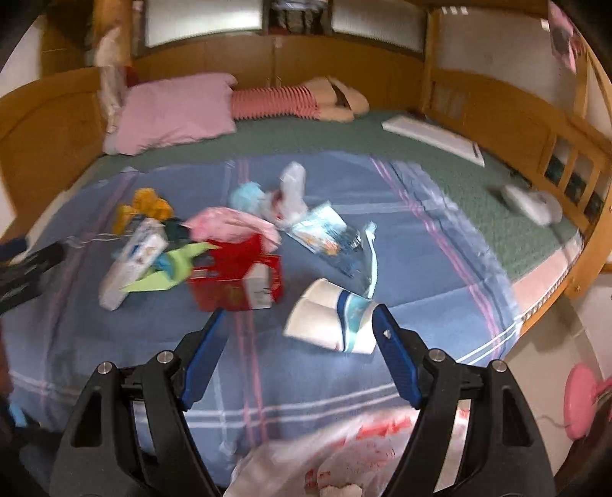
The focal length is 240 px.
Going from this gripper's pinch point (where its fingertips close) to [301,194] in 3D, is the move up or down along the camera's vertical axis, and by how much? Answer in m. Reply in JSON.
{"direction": "up", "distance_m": 0.109}

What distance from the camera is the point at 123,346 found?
206mm

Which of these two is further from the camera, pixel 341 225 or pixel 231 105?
pixel 231 105

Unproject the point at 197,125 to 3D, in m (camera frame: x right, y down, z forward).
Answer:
(-0.389, -0.451, 0.717)

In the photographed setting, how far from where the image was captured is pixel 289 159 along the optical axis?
58.2 centimetres

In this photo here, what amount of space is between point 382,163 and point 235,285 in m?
0.518

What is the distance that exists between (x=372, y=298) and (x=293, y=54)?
141.9cm

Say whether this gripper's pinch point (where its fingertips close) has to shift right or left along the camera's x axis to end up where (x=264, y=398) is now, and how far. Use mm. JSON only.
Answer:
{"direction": "left", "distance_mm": 38}

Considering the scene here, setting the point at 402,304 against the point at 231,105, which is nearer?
the point at 402,304

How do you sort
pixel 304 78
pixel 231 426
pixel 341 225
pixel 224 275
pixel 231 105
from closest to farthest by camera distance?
pixel 231 426 → pixel 224 275 → pixel 341 225 → pixel 231 105 → pixel 304 78

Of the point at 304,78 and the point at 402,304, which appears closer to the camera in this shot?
the point at 402,304

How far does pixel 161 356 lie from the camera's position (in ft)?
0.225

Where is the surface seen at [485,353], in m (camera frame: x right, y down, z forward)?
(0.252, 0.145, 0.229)

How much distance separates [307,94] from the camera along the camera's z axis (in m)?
0.945

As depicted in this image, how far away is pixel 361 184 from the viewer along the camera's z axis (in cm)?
49.4

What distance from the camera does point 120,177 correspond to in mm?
505

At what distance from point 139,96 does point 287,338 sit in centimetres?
108.1

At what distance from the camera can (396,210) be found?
43.0cm

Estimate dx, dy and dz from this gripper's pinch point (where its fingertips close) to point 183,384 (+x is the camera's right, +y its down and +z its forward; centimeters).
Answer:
(-4.1, 0.9, -6.8)

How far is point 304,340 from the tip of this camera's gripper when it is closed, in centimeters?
10.6

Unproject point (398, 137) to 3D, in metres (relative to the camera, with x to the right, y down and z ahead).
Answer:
(0.395, -0.464, 0.847)

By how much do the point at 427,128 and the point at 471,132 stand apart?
317 millimetres

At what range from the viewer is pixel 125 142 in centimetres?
64.2

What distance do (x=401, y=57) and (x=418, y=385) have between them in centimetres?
182.1

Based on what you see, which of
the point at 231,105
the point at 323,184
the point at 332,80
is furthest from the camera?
the point at 332,80

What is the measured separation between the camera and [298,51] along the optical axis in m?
1.020

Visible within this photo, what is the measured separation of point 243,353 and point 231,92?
1054 millimetres
